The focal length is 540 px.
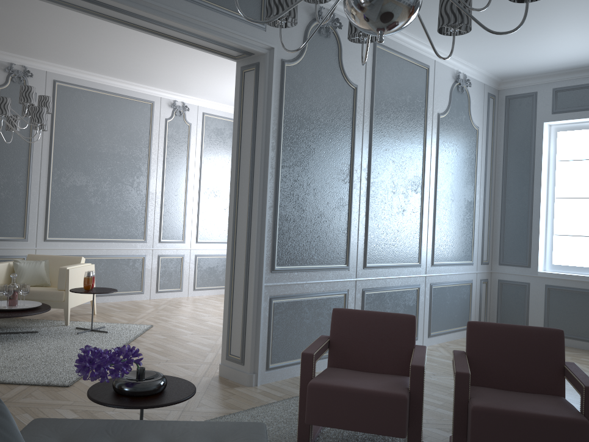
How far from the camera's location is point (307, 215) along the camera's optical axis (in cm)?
387

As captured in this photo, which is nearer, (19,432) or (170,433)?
(19,432)

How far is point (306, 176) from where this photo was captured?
385 cm

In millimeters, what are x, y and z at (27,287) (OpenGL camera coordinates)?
(-2303, -575, -4657)

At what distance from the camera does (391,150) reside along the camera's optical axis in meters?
4.57

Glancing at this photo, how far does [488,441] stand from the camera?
2211 mm

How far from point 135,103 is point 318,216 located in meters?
3.91

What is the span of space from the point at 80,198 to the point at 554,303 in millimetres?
5340

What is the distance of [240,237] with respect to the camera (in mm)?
3666

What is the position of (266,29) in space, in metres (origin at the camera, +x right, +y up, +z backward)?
(-0.18, 1.26, -3.53)

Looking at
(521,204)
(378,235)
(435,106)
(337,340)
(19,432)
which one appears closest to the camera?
(19,432)

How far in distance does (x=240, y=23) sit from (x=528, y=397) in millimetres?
2633

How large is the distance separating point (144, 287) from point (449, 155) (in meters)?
4.15

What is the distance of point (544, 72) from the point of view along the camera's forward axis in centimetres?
553

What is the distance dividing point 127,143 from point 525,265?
4864mm

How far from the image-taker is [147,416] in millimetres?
2931

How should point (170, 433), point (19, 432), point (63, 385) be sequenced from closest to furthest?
point (19, 432) < point (170, 433) < point (63, 385)

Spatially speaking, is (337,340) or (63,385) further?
(63,385)

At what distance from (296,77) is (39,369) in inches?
104

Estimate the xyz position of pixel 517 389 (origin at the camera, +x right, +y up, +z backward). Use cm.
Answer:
(107, -81, -262)

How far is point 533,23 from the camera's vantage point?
4253 millimetres

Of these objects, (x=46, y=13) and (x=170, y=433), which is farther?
(x=46, y=13)

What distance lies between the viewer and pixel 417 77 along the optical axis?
482 centimetres
